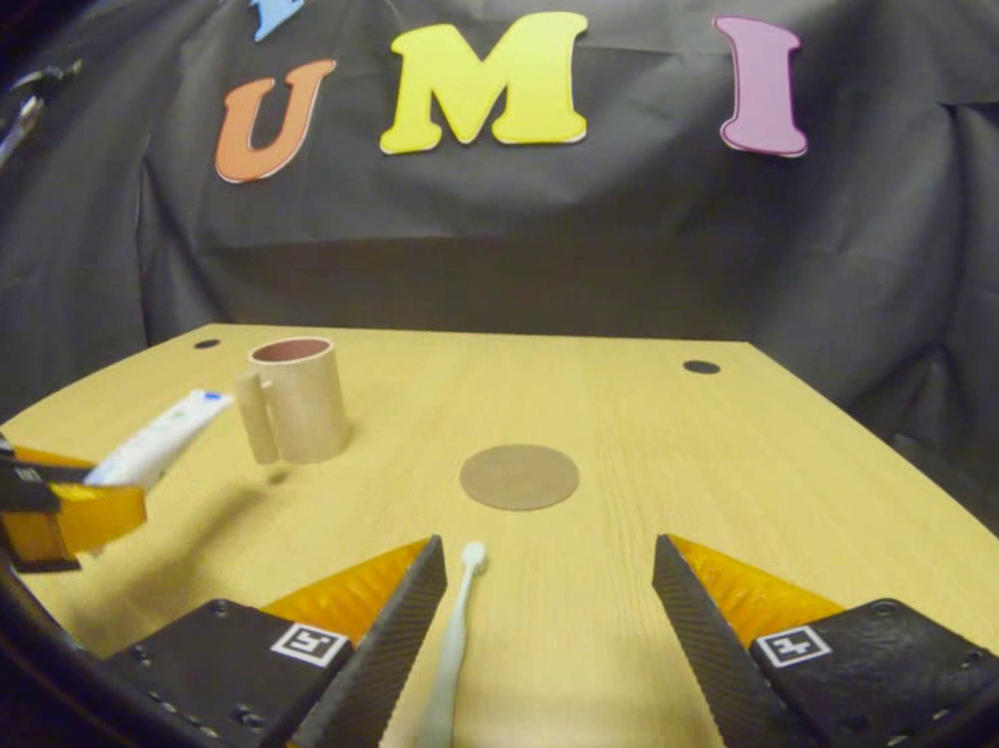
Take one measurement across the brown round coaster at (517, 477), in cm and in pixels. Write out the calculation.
Real size ≈ 9.8 cm
Edges: (460, 477), (578, 477)
Size in pixels = 578 - 460 = 118 px
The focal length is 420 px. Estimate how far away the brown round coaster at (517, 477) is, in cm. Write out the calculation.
Depth = focal length · real size / size in pixels = 420 · 9.8 / 118 = 34.9 cm
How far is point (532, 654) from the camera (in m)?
0.166
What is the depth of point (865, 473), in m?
0.319
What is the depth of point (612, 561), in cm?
24.2
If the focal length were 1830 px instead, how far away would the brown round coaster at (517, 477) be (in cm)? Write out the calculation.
Depth = focal length · real size / size in pixels = 1830 · 9.8 / 118 = 152.0 cm
